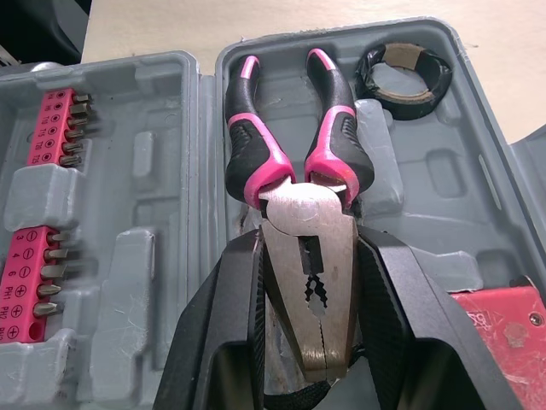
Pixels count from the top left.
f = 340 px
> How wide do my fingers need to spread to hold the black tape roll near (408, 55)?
Side to side, the width of the black tape roll near (408, 55) is about 0.044 m.
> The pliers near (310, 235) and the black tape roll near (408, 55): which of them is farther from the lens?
Between the pliers near (310, 235) and the black tape roll near (408, 55), the greater distance from the camera belongs to the black tape roll.
